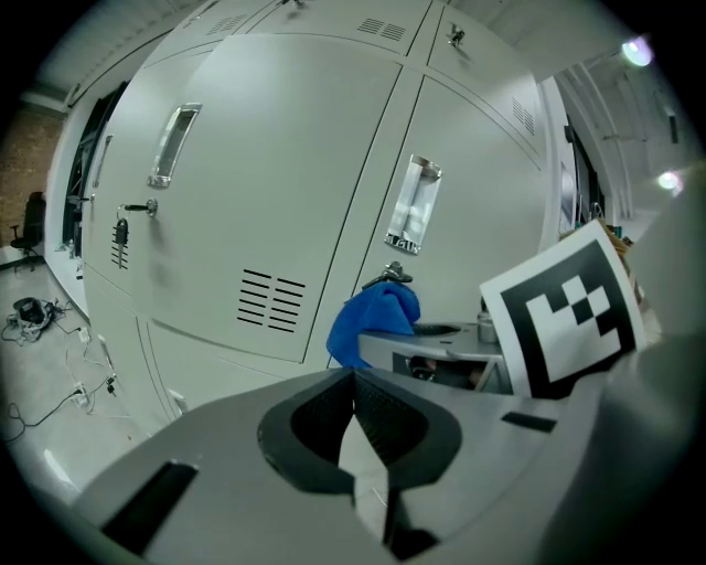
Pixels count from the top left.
> Estimate how far from the lens the surface at 377,292 is. Measure in meters. Answer in a sentence.
The depth is 0.145 m.
> Relative to the camera, is the louvred vent near 270,299 nearer than the surface at 459,313? (yes/no)
yes
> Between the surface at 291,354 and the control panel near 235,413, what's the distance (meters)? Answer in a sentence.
There isn't a control panel in this view.
